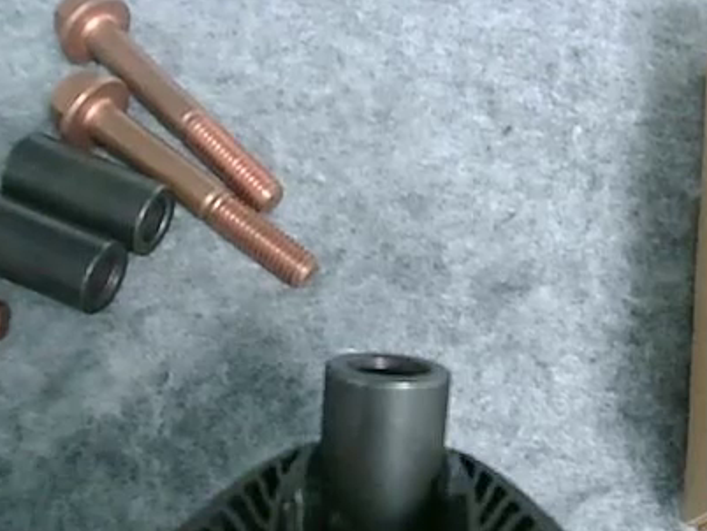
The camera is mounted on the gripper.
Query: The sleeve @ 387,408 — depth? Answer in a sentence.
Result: It's roughly 11.5 cm from the lens.
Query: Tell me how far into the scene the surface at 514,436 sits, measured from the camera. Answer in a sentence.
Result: The camera is 17.3 cm from the surface at 514,436.
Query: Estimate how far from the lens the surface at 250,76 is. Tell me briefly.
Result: 22.0 cm, roughly.
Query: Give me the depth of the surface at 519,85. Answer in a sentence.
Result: It's about 23.0 cm away.
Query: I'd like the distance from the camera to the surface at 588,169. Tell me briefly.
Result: 21.7 cm from the camera.
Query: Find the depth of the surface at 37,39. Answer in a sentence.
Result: Its depth is about 21.7 cm.
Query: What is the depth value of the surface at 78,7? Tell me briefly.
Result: 20.5 cm.
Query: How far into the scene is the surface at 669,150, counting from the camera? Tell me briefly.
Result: 22.4 cm from the camera.
